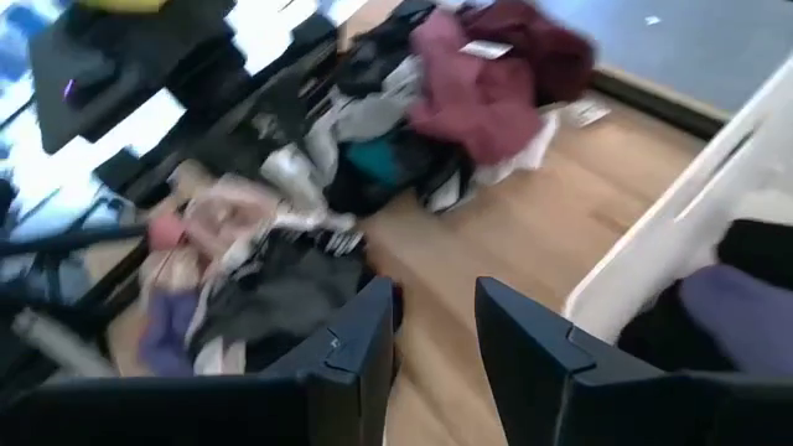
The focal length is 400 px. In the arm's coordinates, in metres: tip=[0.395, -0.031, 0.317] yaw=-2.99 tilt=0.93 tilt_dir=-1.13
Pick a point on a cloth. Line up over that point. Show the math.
Cloth: pixel (756, 245)
Spot straight below the gripper: (541, 404)
Error right in the image ≈ 0.208 m
Error up in the image ≈ 0.120 m
Image right, in the arm's axes = (cos(yaw), sin(yaw)) = (cos(-2.99), sin(-2.99)) = (-0.989, -0.151)
Image up, in the arm's axes = (-sin(yaw), cos(yaw)) = (0.151, -0.989)
Move = error right × image right + error up × image up = 0.208 × (-0.989, -0.151) + 0.120 × (0.151, -0.989) = (-0.188, -0.150) m
Goal = tip + move = (0.395, -0.031) + (-0.188, -0.150) = (0.207, -0.181) m
Distance to move = √((-0.188)² + (-0.150)²) = 0.241 m
Lined up before the move (within 0.02 m)? 0.241 ≥ 0.02, so no
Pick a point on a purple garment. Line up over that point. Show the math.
Purple garment: pixel (739, 307)
Spot straight below the gripper: (541, 404)
Error right in the image ≈ 0.165 m
Error up in the image ≈ 0.060 m
Image right, in the arm's axes = (cos(yaw), sin(yaw)) = (cos(-2.99), sin(-2.99)) = (-0.989, -0.151)
Image up, in the arm's axes = (-sin(yaw), cos(yaw)) = (0.151, -0.989)
Move = error right × image right + error up × image up = 0.165 × (-0.989, -0.151) + 0.060 × (0.151, -0.989) = (-0.154, -0.084) m
Goal = tip + move = (0.395, -0.031) + (-0.154, -0.084) = (0.241, -0.115) m
Distance to move = √((-0.154)² + (-0.084)²) = 0.175 m
Lined up before the move (within 0.02 m)? 0.175 ≥ 0.02, so no
